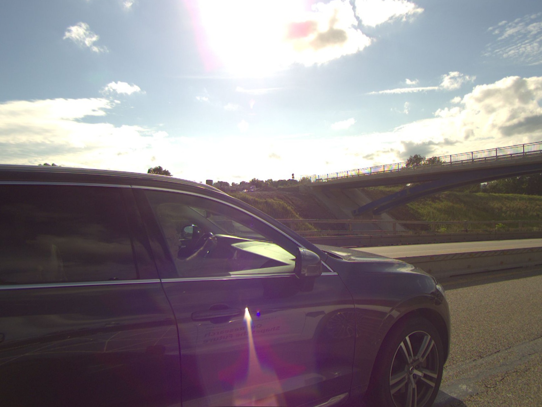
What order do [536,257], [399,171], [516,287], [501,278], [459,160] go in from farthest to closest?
[399,171] → [459,160] → [536,257] → [501,278] → [516,287]

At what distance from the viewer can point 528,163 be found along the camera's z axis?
123 ft

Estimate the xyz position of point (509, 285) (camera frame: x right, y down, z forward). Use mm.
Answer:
(4700, 1551, 6878)

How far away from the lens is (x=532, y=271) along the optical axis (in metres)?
8.38

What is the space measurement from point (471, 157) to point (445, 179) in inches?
219

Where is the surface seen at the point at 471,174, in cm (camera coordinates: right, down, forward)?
(2453, -345, 4261)

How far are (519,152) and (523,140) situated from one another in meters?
1.18

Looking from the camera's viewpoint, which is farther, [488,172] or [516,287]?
[488,172]

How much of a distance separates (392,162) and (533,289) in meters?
45.1

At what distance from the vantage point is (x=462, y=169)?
43.5m

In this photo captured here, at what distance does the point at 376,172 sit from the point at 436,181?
8.22 m

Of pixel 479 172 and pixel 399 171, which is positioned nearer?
pixel 479 172

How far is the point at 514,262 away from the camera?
9.27 meters

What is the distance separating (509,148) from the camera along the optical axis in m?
36.7

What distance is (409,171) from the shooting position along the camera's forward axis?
153ft

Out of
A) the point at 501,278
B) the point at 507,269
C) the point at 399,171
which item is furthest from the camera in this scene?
the point at 399,171

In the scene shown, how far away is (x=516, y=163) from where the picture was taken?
3850 centimetres

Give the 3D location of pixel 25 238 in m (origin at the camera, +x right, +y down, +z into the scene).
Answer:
(-1.47, 0.20, 1.92)

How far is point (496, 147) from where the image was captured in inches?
1492

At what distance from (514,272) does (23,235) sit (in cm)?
960

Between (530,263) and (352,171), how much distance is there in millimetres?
47030

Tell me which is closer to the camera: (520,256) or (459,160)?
(520,256)

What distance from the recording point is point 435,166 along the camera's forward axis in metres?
43.6
